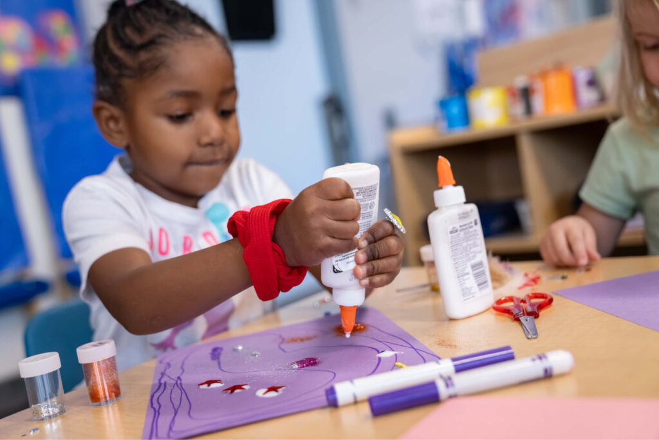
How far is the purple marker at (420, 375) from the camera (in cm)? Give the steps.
Edges: (325, 398), (513, 350)
Actual size across the view ≈ 15.6 cm
Size in pixels = √((513 - 325)² + (398 - 350)²) = 194 px
Focal length ≈ 570 px
Depth = focal length × actual size / size in pixels = 570 × 15.6 / 194 = 45.8 cm
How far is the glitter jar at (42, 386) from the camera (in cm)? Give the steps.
Edges: (38, 354), (52, 418)
Actual size across the view ≈ 6.5 cm
Size in pixels = √((52 - 38)² + (418 - 354)²) = 66 px
Depth = focal length × actual size / size in pixels = 570 × 6.5 / 66 = 56.1 cm
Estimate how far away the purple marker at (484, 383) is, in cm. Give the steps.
Edges: (369, 405), (573, 359)
Actual size across the view ≈ 16.1 cm
Size in pixels = √((573 - 369)² + (405 - 359)²) = 209 px
Depth = focal length × actual size / size in pixels = 570 × 16.1 / 209 = 43.9 cm
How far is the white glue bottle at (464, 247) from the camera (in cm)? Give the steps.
Edges: (441, 155), (471, 316)
Actual size across the view ≈ 17.9 cm
Size in pixels = √((471 - 441)² + (316 - 155)²) = 164 px
Depth = focal length × actual size / size in pixels = 570 × 17.9 / 164 = 62.2 cm
